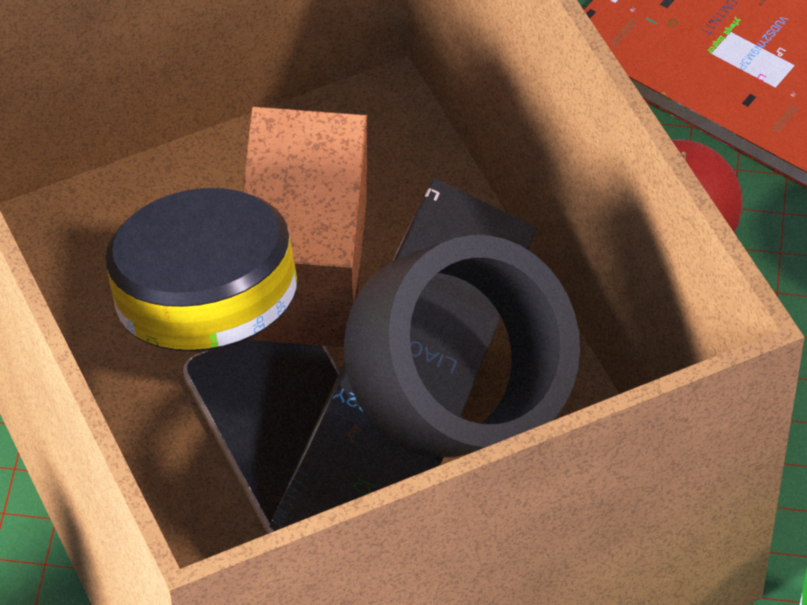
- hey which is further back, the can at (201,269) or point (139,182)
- point (139,182)
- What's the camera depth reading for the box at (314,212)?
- roughly 1.50 m
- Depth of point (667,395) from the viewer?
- roughly 1.36 m
